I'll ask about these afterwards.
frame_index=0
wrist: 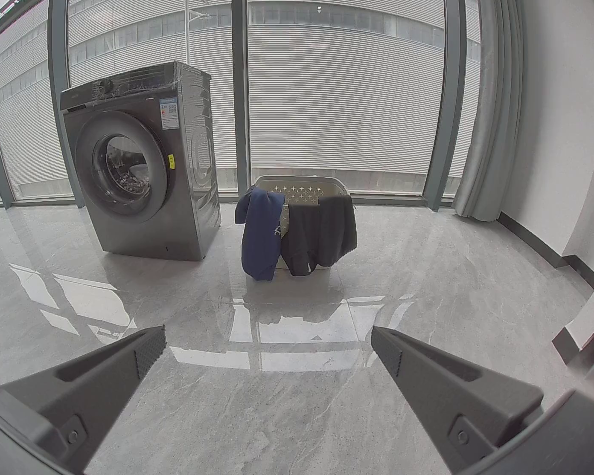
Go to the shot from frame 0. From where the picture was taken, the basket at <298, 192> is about 1.033 m away.
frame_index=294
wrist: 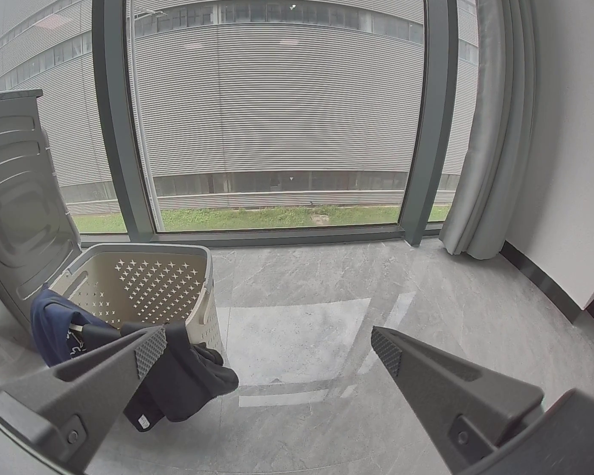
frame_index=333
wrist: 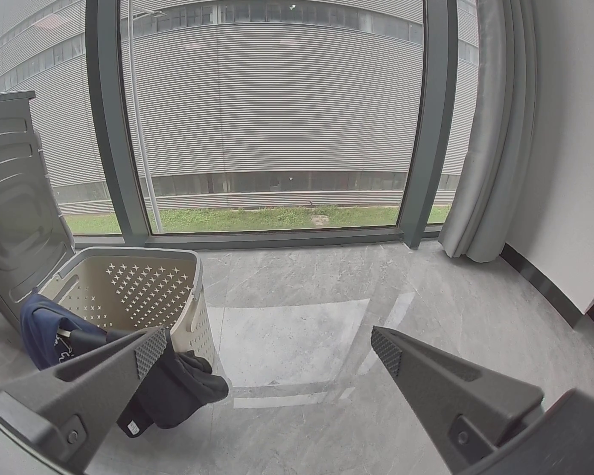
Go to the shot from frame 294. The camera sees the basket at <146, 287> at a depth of 0.551 m.
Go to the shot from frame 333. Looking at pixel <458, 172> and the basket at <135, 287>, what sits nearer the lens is the basket at <135, 287>.
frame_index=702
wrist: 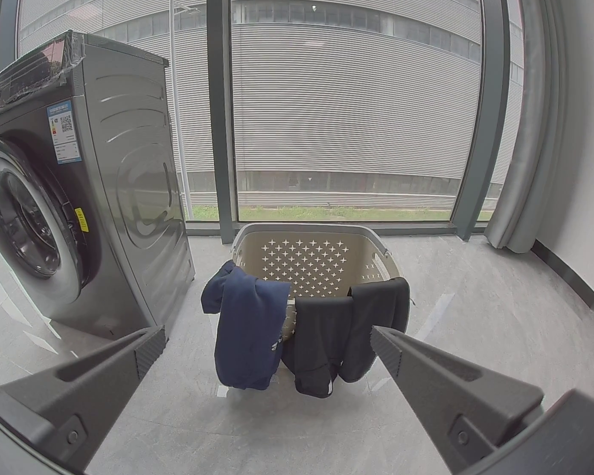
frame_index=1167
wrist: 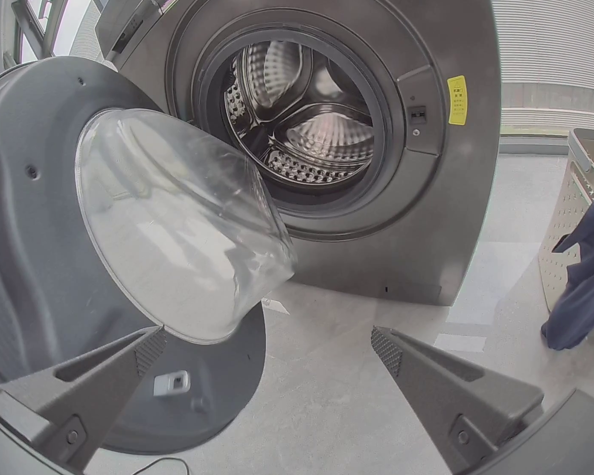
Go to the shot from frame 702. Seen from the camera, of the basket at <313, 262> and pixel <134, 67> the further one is the basket at <313, 262>.
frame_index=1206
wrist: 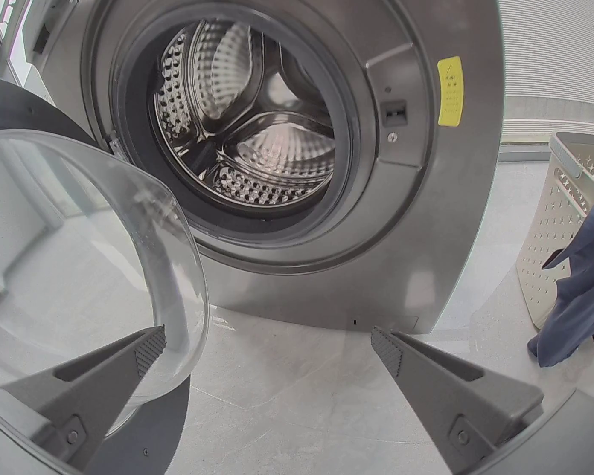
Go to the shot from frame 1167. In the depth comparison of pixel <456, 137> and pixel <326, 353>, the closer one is pixel <456, 137>.
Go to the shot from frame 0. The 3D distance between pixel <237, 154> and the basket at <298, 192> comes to 0.554 m.
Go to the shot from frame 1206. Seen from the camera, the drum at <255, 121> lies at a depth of 0.471 m.
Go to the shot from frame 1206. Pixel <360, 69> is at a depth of 0.143 m.
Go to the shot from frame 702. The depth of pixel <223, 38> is 0.626 m.
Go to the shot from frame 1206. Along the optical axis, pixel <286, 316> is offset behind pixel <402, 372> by 0.413 m.
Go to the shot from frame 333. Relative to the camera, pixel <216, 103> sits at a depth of 0.798 m.
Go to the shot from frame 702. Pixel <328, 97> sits 0.943 m from the camera.
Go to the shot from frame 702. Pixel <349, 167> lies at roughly 1.149 m from the camera.
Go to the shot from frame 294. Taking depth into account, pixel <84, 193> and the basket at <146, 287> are 0.853 m apart.
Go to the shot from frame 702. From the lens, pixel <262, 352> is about 0.420 m away.
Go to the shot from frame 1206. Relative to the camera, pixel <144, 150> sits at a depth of 0.261 m.
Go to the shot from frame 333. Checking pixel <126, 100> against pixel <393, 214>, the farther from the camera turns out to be pixel <393, 214>.
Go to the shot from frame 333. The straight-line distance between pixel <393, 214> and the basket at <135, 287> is 1.296 m.
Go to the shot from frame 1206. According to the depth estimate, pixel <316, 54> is 0.140 m from the camera.
